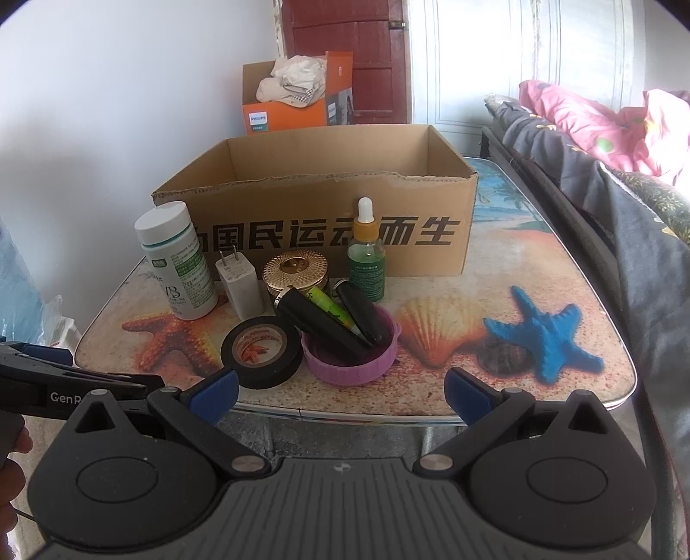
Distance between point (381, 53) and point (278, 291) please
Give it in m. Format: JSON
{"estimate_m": 2.056}
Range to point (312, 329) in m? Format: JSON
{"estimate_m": 0.233}
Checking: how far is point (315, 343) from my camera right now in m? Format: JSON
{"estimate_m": 0.239}
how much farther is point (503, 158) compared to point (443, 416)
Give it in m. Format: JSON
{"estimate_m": 0.807}
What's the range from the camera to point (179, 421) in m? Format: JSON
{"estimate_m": 0.067}
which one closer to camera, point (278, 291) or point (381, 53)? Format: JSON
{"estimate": "point (278, 291)"}
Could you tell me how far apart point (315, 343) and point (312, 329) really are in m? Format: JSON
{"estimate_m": 0.013}
